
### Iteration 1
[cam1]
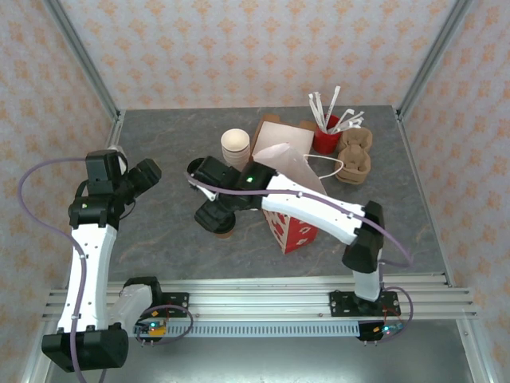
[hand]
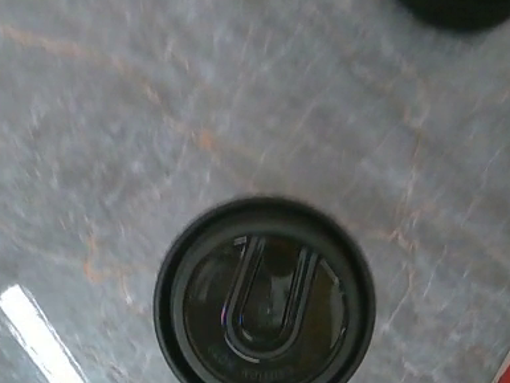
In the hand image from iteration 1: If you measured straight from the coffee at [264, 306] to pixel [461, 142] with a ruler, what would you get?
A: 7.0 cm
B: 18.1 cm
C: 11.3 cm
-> B
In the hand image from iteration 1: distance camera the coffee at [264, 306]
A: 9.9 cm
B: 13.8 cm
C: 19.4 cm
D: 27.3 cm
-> C

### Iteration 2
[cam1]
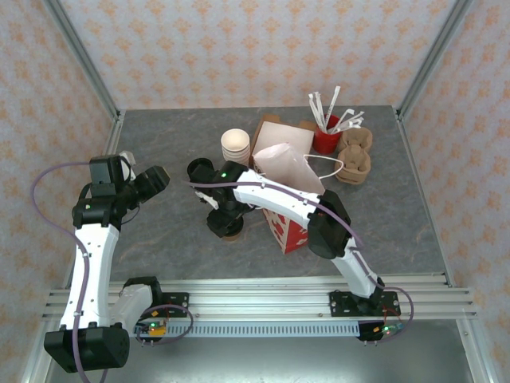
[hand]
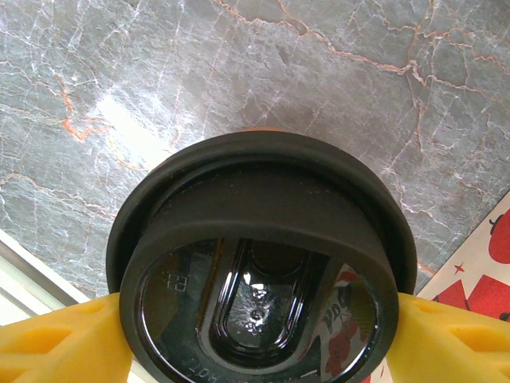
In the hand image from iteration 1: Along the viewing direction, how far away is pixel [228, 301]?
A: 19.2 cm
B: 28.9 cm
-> A
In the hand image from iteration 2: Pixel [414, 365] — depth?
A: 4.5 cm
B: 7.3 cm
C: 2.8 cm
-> B
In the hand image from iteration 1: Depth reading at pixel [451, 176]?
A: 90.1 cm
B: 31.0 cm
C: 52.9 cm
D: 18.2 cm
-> B
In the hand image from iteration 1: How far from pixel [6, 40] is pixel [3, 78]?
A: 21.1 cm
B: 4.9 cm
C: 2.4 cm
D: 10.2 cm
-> C
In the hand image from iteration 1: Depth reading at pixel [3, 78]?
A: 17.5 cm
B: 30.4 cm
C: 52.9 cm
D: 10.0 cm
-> B
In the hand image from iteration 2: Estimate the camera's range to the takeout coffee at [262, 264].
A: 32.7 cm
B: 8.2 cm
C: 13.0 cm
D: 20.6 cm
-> B
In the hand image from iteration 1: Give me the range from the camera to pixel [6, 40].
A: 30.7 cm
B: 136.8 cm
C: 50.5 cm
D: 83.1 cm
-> A
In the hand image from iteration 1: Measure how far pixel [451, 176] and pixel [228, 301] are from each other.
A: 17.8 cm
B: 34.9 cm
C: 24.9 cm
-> A
